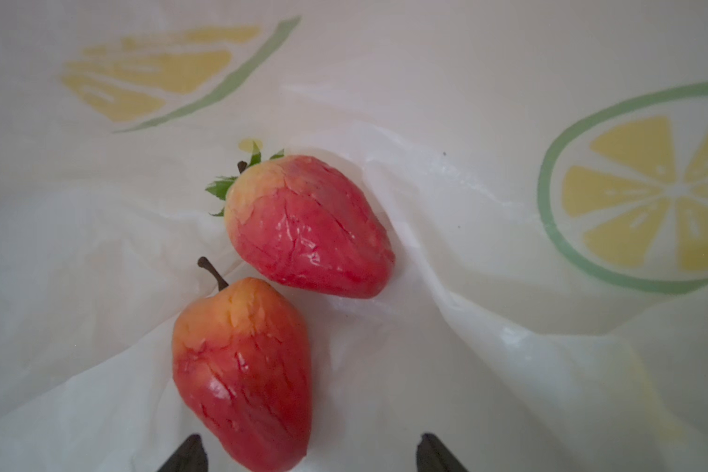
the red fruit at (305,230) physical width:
2.7 in
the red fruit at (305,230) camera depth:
4.7 in
